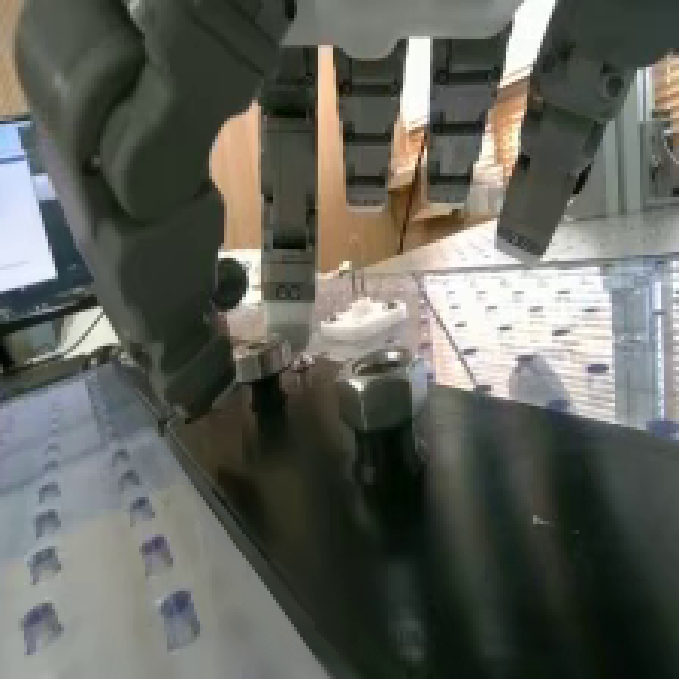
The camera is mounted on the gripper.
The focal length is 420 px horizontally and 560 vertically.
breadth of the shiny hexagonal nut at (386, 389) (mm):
19
